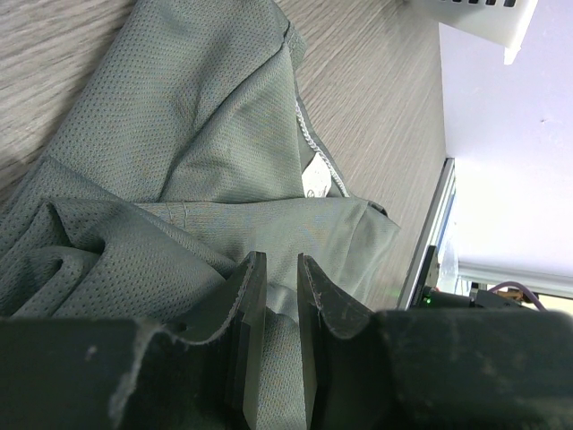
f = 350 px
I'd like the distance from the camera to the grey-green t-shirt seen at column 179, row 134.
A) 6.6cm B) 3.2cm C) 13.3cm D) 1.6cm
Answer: C) 13.3cm
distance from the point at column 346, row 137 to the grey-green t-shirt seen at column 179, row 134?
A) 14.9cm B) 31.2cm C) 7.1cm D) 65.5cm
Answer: A) 14.9cm
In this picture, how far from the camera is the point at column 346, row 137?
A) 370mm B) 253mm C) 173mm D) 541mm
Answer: B) 253mm
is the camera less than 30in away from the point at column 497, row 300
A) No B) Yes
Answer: B) Yes
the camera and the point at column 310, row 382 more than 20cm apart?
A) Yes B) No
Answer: B) No
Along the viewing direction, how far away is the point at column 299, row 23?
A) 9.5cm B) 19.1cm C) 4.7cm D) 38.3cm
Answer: B) 19.1cm
